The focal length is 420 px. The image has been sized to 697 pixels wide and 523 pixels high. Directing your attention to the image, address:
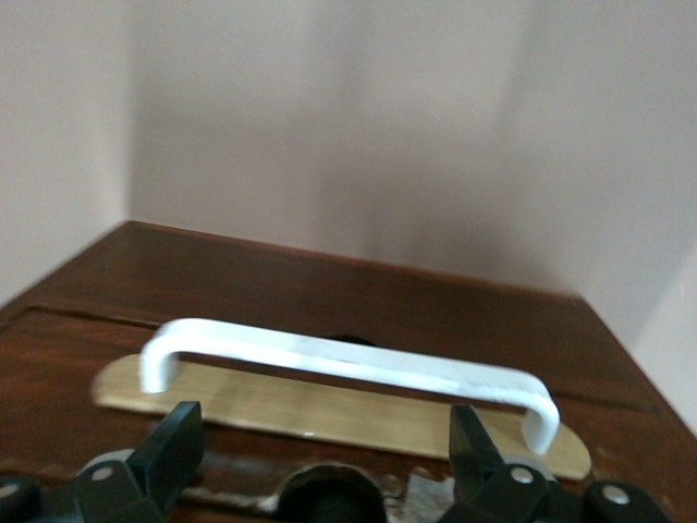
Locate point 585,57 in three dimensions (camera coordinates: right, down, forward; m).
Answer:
(0.134, -0.120, 0.240)

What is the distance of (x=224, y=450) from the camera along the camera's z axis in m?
0.154

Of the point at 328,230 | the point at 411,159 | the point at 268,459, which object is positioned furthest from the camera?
the point at 328,230

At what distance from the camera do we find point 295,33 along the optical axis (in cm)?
24.3

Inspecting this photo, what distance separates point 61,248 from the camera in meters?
0.323

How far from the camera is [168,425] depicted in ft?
0.426

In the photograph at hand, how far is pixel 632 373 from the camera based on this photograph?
237mm

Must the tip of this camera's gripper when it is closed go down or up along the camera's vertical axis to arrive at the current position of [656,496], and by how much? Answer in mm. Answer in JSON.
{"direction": "down", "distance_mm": 28}

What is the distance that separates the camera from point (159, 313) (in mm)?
217

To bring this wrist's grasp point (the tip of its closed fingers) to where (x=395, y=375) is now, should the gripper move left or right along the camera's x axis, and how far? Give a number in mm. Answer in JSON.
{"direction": "right", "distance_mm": 27}

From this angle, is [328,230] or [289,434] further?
[328,230]

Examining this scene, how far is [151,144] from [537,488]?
28.5 centimetres

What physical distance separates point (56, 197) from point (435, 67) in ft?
0.909

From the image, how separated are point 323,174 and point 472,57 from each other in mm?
113

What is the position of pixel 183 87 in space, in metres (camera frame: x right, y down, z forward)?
(-0.104, -0.111, 0.260)

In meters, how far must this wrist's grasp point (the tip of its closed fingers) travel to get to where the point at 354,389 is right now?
0.027

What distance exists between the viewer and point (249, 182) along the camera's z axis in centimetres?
28.7

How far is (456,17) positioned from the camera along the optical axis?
234 millimetres

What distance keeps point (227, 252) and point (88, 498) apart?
20.5 centimetres

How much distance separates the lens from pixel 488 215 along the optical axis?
28.8 centimetres

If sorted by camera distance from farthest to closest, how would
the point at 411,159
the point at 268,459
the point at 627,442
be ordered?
the point at 411,159 → the point at 627,442 → the point at 268,459

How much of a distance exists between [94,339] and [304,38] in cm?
19.6

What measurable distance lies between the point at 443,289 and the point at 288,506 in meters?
0.184

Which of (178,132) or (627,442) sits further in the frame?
(178,132)

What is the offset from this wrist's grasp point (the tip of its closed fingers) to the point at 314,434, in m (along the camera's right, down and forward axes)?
(-0.004, 0.003, -0.001)

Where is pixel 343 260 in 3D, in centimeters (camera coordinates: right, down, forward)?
(-0.6, -0.4, 30.4)

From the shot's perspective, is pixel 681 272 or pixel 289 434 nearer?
pixel 289 434
